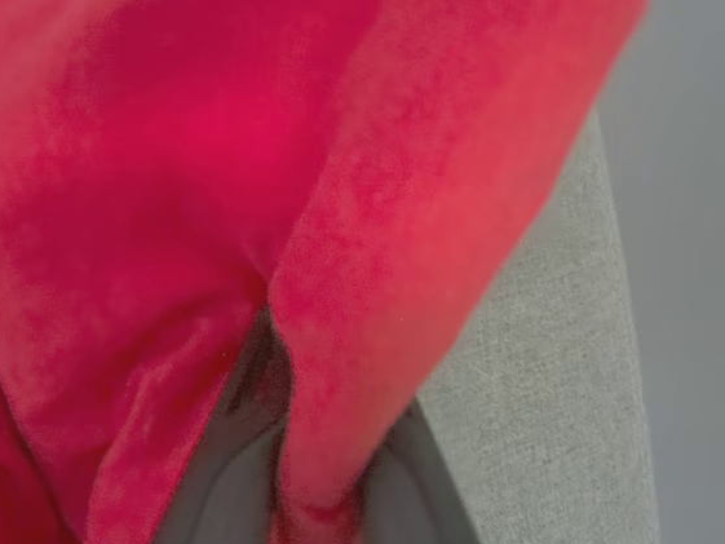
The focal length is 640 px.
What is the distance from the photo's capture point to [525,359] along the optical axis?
218mm

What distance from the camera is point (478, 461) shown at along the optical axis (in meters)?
0.207

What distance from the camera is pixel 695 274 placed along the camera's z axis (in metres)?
0.526

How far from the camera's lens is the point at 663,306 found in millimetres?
517

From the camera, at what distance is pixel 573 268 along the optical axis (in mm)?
229

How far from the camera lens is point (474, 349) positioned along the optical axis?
0.696 ft

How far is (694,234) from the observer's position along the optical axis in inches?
20.60

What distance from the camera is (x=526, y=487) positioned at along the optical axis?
208 mm
